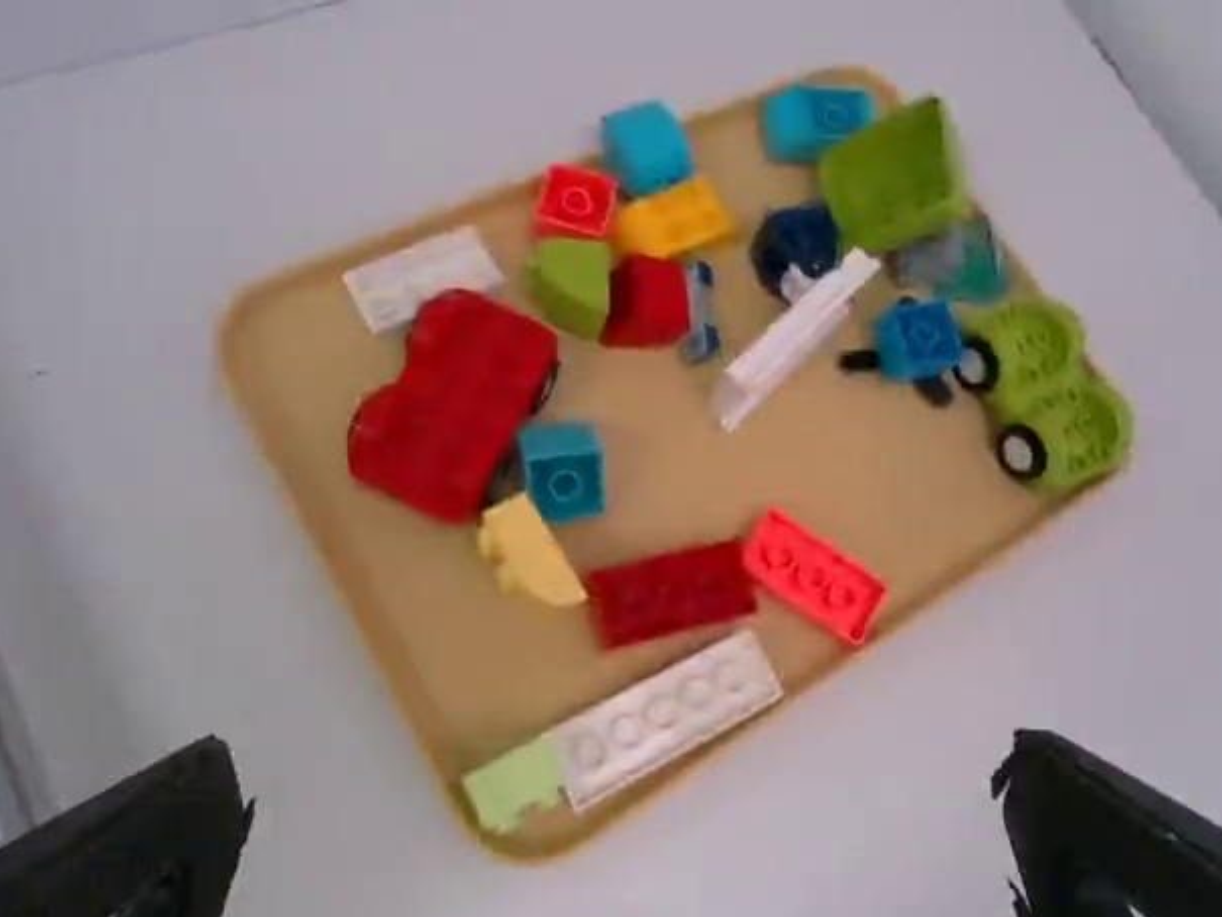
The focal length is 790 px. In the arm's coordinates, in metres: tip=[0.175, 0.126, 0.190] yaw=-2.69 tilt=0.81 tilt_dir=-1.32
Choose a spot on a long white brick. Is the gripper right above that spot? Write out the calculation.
Long white brick: pixel (667, 718)
Where the gripper would land: (513, 769)
Gap right in the image ≈ 0.061 m
Gap up in the image ≈ 0.019 m
Image right, in the arm's axes = (cos(yaw), sin(yaw)) = (cos(-2.69), sin(-2.69)) = (-0.900, -0.436)
Image up, in the arm's axes = (-sin(yaw), cos(yaw)) = (0.436, -0.900)
Move = gap right * image right + gap up * image up = 0.061 * (-0.900, -0.436) + 0.019 * (0.436, -0.900) = (-0.047, -0.044) m
New position = tip + move = (0.175, 0.126) + (-0.047, -0.044) = (0.128, 0.082) m
Distance to move = sqrt((-0.047)^2 + (-0.044)^2) = 0.064 m
Lined up (within 0.02 m)? 0.064 >= 0.02, so no
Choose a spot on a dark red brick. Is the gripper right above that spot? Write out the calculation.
Dark red brick: pixel (671, 594)
Where the gripper would land: (513, 769)
Gap right in the image ≈ 0.061 m
Gap up in the image ≈ 0.066 m
Image right, in the arm's axes = (cos(yaw), sin(yaw)) = (cos(-2.69), sin(-2.69)) = (-0.900, -0.436)
Image up, in the arm's axes = (-sin(yaw), cos(yaw)) = (0.436, -0.900)
Move = gap right * image right + gap up * image up = 0.061 * (-0.900, -0.436) + 0.066 * (0.436, -0.900) = (-0.026, -0.086) m
New position = tip + move = (0.175, 0.126) + (-0.026, -0.086) = (0.149, 0.040) m
Distance to move = sqrt((-0.026)^2 + (-0.086)^2) = 0.090 m
Lined up (within 0.02 m)? 0.090 >= 0.02, so no
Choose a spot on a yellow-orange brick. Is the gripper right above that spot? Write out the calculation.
Yellow-orange brick: pixel (673, 219)
Where the gripper would land: (513, 769)
Gap right in the image ≈ 0.065 m
Gap up in the image ≈ 0.245 m
Image right, in the arm's axes = (cos(yaw), sin(yaw)) = (cos(-2.69), sin(-2.69)) = (-0.900, -0.436)
Image up, in the arm's axes = (-sin(yaw), cos(yaw)) = (0.436, -0.900)
Move = gap right * image right + gap up * image up = 0.065 * (-0.900, -0.436) + 0.245 * (0.436, -0.900) = (0.048, -0.249) m
New position = tip + move = (0.175, 0.126) + (0.048, -0.249) = (0.223, -0.123) m
Distance to move = sqrt(0.048^2 + (-0.249)^2) = 0.254 m
Lined up (within 0.02 m)? 0.254 >= 0.02, so no
